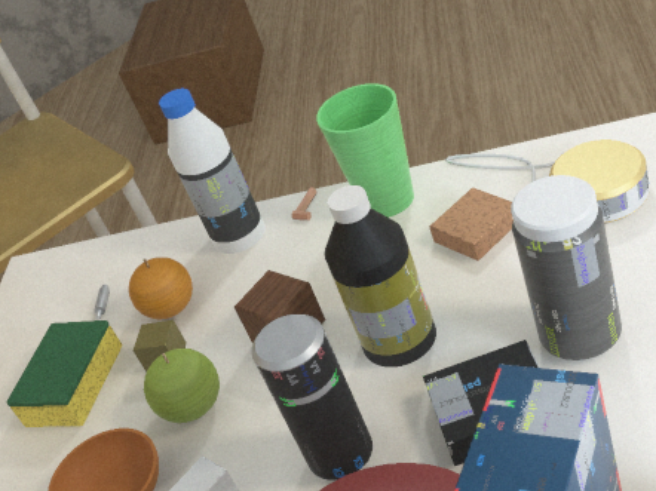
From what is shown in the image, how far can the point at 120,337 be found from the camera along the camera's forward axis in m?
0.98

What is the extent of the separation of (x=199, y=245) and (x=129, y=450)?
272mm

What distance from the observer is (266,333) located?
0.71 metres

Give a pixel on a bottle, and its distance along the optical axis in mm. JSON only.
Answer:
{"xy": [211, 175], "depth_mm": 964}

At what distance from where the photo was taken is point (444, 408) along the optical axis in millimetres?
754

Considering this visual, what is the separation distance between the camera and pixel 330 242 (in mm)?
789

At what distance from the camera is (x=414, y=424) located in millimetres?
787

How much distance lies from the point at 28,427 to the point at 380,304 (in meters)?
0.36

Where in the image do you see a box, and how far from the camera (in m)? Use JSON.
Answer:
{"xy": [474, 224], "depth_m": 0.911}

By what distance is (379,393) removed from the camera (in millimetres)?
822

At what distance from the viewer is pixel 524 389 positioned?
1.824 ft

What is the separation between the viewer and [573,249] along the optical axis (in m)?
0.71

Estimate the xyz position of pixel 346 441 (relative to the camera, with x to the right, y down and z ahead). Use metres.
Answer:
(0.014, 0.143, 0.743)

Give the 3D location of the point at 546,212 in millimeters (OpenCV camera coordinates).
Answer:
(154, -23, 710)
